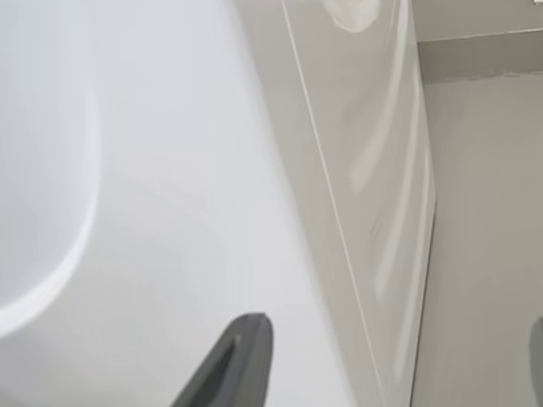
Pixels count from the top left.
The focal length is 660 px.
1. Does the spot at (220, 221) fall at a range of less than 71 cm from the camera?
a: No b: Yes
b: Yes
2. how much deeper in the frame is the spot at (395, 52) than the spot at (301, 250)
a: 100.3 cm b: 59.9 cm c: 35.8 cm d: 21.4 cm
d: 21.4 cm
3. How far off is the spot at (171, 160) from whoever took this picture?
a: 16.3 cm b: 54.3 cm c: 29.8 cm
c: 29.8 cm
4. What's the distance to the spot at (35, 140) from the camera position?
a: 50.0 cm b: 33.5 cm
b: 33.5 cm
